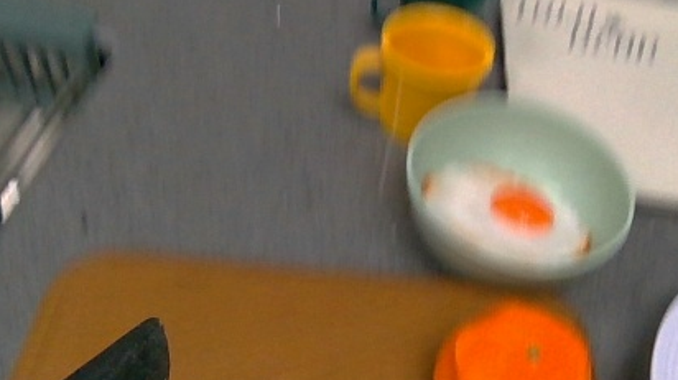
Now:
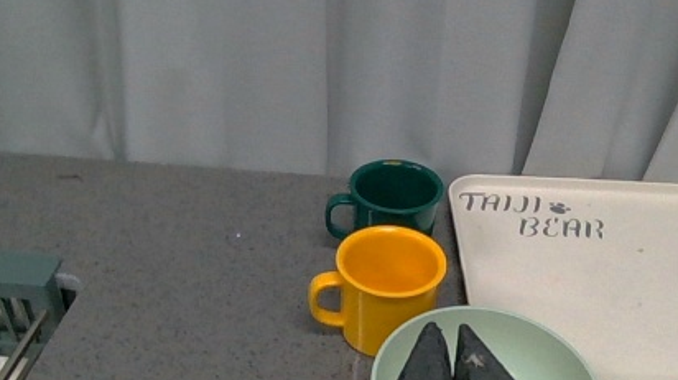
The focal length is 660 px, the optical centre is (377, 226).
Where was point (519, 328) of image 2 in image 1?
[559, 123]
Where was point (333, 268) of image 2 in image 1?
[375, 50]
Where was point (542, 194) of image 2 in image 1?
[600, 2]
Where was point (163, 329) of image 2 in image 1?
[200, 93]
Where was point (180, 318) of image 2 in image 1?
[217, 84]
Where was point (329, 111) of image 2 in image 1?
out of view
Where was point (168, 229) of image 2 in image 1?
out of view
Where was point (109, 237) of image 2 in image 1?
out of view
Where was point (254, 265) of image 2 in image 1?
[293, 41]
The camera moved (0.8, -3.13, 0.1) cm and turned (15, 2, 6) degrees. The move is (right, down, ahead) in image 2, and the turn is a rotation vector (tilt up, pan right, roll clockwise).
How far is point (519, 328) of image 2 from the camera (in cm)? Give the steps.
In image 1: (559, 123)
Lens distortion: small
With the camera's turn undone = (559, 123) rotated by (-15, -2, -6) degrees = (530, 280)
Parallax in y = 280 - 328 = -48 px
Pixels from centre = 280 - 226 = 54 px
Depth = (focal length * move down - pixels from centre * move ahead) / parallax = (660 * (-3.13) - 54 * 0.1) / (-48) = (-2065.8 - 5.4) / (-48) = -2071.2 / (-48) = 43.1 cm
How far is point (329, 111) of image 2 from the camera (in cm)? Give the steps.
In image 1: out of view, so can't triangulate
Depth ~ 63.5 cm
